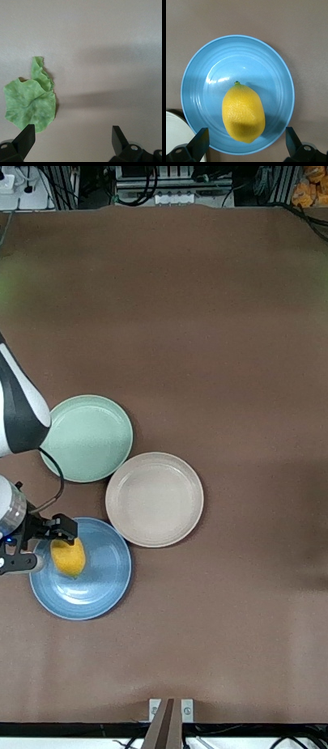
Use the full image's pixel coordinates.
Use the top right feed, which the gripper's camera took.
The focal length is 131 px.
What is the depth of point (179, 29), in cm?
26.5
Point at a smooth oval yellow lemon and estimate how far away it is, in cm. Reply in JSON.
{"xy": [243, 113], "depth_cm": 17.1}
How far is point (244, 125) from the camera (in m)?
0.171
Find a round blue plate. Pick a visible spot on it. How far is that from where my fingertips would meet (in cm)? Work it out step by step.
Where the fingertips would meet: at (247, 129), depth ~ 16.4 cm
Round blue plate: at (198, 81), depth ~ 24.2 cm
Forward = object depth - fingertip depth = 24.2 - 16.4 = 7.8 cm
Right of the fingertips ~ -9.6 cm
Down from the fingertips ~ -6.0 cm
Distance = sqrt(forward**2 + right**2 + down**2) = sqrt(7.8**2 + (-9.6)**2 + (-6.0)**2) = 13.7 cm
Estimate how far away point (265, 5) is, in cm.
22.9
